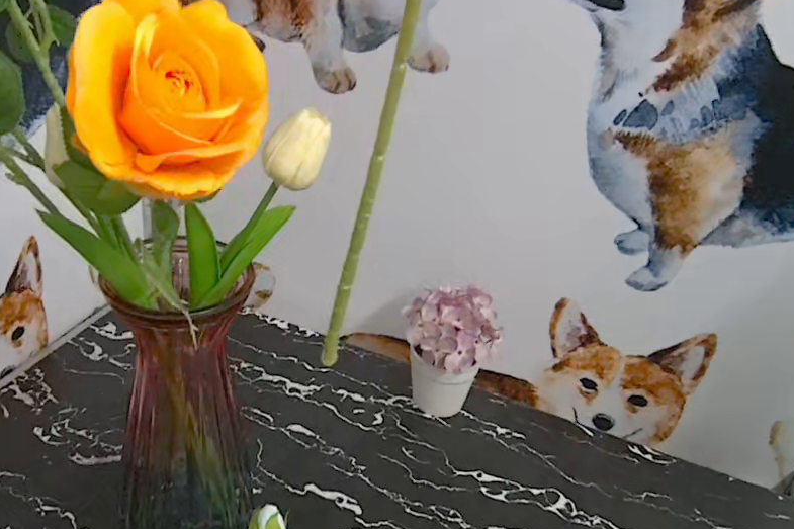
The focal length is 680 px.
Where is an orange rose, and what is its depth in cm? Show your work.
Position in the image: (170, 71)
Edge pixels: (71, 55), (264, 128)
Size in pixels = √((264 - 71)² + (128 - 55)²) = 206 px
Actual size ≈ 7.1 cm
Distance from the camera = focal length · actual size / size in pixels = 680 · 7.1 / 206 = 23.4 cm
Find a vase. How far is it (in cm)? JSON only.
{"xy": [183, 463], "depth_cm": 45.1}
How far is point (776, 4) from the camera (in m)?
0.507
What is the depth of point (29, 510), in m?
0.540
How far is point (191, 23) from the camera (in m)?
0.246
